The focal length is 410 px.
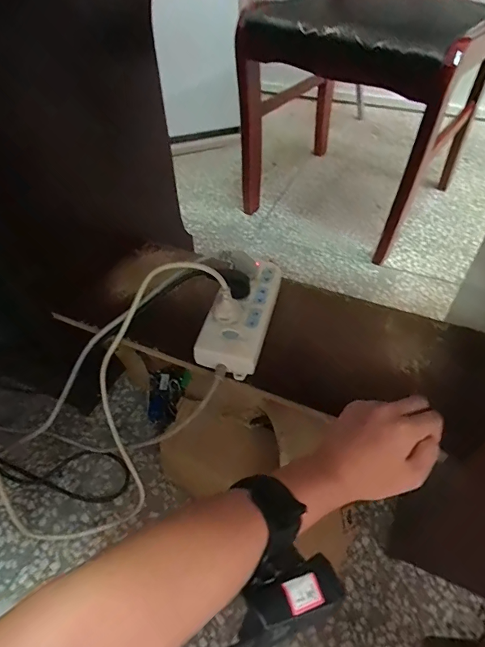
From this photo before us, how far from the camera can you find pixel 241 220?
3.681 feet

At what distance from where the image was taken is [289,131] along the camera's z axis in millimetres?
1439

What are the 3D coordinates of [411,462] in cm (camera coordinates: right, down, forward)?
(13.9, 11.4, 34.0)

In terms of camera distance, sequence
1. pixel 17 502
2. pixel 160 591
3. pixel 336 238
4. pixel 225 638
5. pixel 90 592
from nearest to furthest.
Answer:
1. pixel 90 592
2. pixel 160 591
3. pixel 225 638
4. pixel 17 502
5. pixel 336 238

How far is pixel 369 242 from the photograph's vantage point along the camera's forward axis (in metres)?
1.040

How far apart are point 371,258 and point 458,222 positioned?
298mm

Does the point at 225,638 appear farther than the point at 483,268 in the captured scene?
No

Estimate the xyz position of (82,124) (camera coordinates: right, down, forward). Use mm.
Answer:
(-154, -191, 397)

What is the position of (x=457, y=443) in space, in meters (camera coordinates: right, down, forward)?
(0.306, 0.170, 0.588)

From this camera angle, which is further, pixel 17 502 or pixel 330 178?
pixel 330 178

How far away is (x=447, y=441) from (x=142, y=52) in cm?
67.2

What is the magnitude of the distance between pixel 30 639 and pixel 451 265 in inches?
40.43

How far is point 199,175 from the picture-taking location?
1245 mm

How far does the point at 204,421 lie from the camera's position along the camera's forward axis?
1.964 ft

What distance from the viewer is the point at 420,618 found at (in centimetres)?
51.7

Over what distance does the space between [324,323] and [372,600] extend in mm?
364

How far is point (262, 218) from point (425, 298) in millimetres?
467

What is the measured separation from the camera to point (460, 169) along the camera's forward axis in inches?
49.99

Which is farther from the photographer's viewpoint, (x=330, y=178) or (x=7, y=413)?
(x=330, y=178)

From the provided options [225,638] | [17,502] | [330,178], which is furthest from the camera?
[330,178]

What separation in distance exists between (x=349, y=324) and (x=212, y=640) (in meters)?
0.431

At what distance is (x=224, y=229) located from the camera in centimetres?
108.4

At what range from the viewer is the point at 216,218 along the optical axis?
44.46 inches
